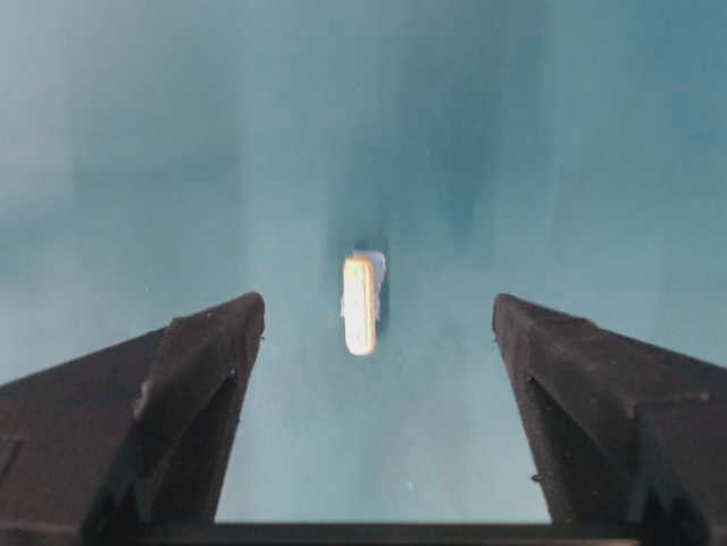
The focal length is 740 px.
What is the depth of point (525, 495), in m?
0.203
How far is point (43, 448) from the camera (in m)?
0.081
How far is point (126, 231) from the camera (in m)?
0.187
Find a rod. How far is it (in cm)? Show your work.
Location: (360, 303)
Opposite edges: (361, 356), (365, 250)
Apparent size = √((365 - 361)² + (356 - 250)²) = 106 px
Real size ≈ 2.7 cm
Depth = focal length · real size / apparent size = 740 · 2.7 / 106 = 18.8 cm
